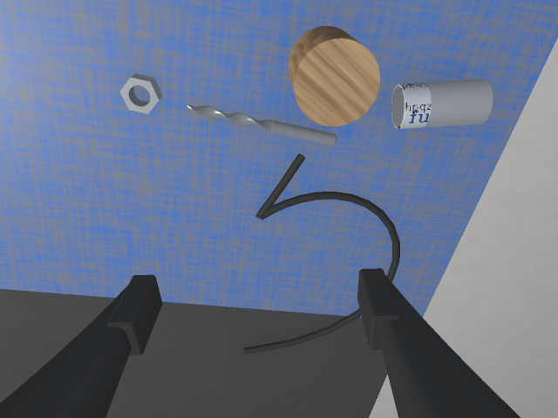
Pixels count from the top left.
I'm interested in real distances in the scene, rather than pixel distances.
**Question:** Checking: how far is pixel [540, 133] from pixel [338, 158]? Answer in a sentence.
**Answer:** The straight-line distance between pixel [540, 133] and pixel [338, 158] is 0.894 m.

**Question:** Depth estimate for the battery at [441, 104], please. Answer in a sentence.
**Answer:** The battery at [441, 104] appears at a camera distance of 0.216 m.

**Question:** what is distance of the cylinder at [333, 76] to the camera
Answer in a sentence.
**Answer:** The range from the camera to the cylinder at [333, 76] is 0.185 m.

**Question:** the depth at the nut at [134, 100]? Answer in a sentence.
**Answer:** The camera is separated from the nut at [134, 100] by 0.229 m.

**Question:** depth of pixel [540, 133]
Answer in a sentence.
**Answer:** As far as I can tell, pixel [540, 133] is 0.921 m from the camera.

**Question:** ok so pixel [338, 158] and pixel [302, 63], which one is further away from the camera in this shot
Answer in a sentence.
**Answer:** Ranking pixel [338, 158] and pixel [302, 63] by depth, the farther comes out as pixel [338, 158].

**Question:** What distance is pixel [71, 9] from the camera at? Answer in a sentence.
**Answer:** Relative to the camera, pixel [71, 9] sits at a depth of 0.208 m.

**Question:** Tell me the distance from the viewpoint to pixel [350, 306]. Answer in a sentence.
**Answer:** The picture puts pixel [350, 306] at a depth of 0.334 m.

